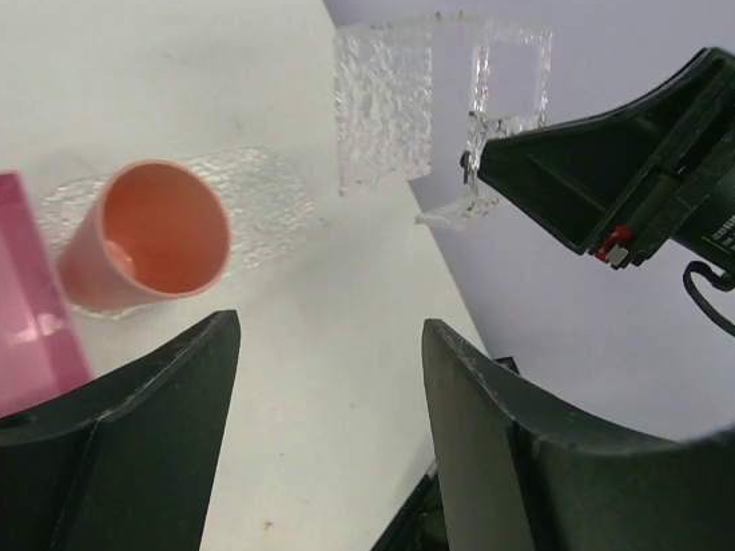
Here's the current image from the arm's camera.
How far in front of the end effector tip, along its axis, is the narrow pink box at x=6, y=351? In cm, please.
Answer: 9.4 centimetres.
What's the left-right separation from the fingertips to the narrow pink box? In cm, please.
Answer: Left 22.7 centimetres.
